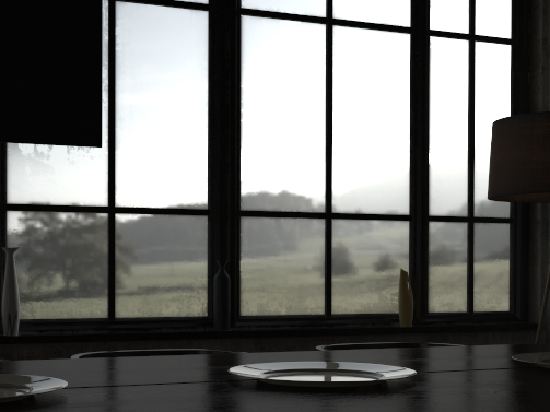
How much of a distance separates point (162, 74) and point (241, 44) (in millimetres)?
462

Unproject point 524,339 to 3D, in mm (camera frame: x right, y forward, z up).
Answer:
(1428, 5566, -766)

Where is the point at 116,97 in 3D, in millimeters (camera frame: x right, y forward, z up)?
(-774, 4757, 526)

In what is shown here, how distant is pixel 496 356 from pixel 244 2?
2.45m

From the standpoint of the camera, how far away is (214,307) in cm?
479

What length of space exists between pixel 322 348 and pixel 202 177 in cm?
133

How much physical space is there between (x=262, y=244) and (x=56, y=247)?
3.53 feet

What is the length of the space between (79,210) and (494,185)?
2046mm

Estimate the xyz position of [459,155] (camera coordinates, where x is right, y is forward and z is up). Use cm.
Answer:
(105, 557, 28)

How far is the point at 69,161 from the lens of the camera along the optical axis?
15.2 ft

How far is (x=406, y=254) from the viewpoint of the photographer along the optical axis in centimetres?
539

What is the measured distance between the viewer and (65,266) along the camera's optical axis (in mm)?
4602

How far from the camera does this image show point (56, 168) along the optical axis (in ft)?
15.1

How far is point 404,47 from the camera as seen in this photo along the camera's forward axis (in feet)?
17.9

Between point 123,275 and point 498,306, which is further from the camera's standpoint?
point 498,306

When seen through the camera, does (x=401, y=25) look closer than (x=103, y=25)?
No

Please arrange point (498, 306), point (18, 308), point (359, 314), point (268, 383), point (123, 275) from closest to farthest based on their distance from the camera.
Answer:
1. point (268, 383)
2. point (18, 308)
3. point (123, 275)
4. point (359, 314)
5. point (498, 306)

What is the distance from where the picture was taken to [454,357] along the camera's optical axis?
340cm

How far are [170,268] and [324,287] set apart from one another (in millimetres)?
870

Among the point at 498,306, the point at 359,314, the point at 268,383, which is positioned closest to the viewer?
the point at 268,383

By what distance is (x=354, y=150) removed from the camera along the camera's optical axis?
17.4 feet

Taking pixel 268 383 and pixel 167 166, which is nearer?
pixel 268 383

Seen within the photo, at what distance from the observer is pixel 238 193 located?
196 inches
